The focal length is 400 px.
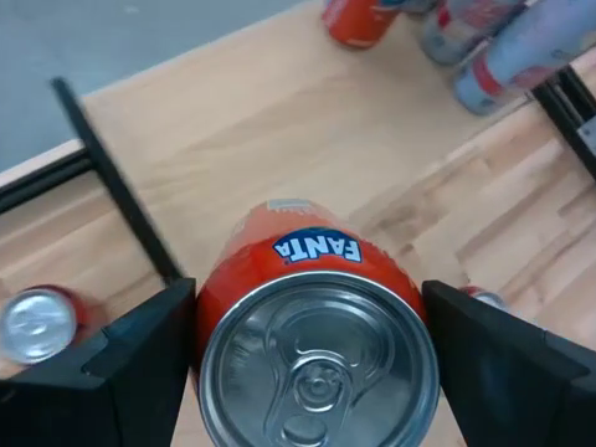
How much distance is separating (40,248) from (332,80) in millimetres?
344

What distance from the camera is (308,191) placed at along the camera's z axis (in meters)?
0.345

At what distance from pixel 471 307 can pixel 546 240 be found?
58.7 centimetres

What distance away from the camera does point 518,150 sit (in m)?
0.608

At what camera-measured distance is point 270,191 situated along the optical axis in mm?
335

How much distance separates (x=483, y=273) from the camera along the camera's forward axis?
1.788 feet

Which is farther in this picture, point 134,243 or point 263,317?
point 134,243

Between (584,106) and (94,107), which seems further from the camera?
(584,106)

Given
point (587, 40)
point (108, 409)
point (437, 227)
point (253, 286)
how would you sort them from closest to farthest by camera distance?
point (108, 409) < point (253, 286) < point (587, 40) < point (437, 227)

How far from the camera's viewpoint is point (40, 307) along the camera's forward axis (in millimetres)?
289

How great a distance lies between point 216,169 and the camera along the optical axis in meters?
0.327

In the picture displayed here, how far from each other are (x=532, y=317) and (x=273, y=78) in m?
0.460

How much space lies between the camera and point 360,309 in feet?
0.294

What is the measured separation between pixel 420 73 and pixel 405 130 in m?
0.067

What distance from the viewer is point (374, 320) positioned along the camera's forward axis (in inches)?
3.56

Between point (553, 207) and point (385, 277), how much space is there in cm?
61.9

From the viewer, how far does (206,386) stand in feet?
0.286

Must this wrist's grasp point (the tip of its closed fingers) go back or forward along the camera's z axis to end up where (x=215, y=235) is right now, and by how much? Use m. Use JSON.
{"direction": "forward", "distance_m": 0.205}

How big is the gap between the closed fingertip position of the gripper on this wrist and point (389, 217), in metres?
0.432

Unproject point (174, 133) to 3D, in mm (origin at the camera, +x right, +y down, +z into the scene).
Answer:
(-101, -74, 324)

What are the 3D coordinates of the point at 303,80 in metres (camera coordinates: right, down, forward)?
(0.005, -0.130, 0.368)

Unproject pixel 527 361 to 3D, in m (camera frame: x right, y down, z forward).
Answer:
(0.037, 0.022, 0.067)

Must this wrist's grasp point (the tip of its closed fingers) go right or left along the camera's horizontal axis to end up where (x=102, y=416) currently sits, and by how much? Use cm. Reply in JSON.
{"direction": "left", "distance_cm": 3.0}

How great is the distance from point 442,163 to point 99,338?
0.560 meters

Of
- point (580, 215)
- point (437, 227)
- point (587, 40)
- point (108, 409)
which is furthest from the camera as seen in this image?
point (580, 215)

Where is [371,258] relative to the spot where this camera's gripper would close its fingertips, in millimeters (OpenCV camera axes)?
(14, -12, -14)

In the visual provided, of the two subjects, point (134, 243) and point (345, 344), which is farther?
point (134, 243)
